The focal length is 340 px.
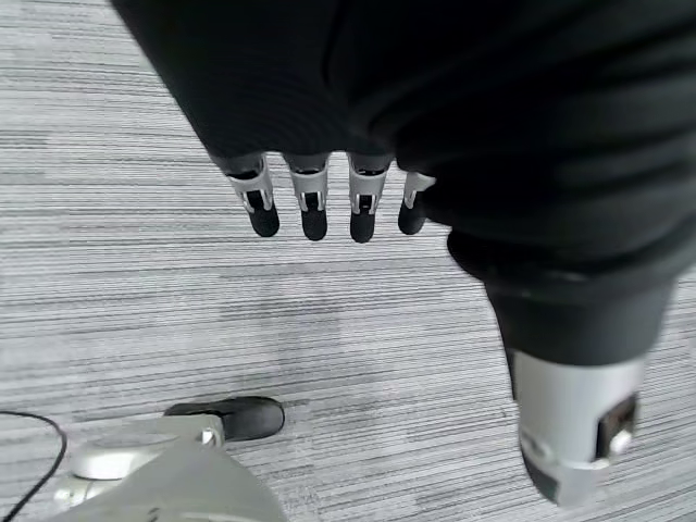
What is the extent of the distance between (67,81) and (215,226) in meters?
0.34

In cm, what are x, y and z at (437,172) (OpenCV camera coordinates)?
(1.6, -2.1, 6.6)

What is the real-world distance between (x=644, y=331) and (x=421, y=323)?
623mm

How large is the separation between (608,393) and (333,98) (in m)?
0.08

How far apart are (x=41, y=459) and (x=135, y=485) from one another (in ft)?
1.56

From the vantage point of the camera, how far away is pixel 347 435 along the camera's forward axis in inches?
23.64

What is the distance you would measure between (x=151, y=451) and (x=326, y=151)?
0.33m

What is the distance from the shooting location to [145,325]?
539mm

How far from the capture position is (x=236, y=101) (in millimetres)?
73

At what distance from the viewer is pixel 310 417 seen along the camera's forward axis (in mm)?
588

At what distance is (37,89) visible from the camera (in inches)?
21.56

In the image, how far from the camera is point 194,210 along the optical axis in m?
0.58

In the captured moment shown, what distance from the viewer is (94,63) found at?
574 millimetres

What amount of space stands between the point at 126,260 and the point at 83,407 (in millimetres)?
229

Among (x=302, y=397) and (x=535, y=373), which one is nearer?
(x=535, y=373)

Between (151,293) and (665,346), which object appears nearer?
(151,293)

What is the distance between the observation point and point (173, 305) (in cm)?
55.3

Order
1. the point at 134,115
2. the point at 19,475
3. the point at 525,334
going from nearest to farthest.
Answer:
the point at 525,334, the point at 19,475, the point at 134,115

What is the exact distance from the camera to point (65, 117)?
1.813 feet

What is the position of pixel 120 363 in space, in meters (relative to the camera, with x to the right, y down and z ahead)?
(-0.363, 0.128, 0.524)

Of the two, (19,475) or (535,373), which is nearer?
(535,373)

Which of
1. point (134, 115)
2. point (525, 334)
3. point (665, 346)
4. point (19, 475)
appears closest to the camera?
point (525, 334)

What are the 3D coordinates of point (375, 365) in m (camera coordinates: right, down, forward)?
(0.038, 0.159, 0.631)
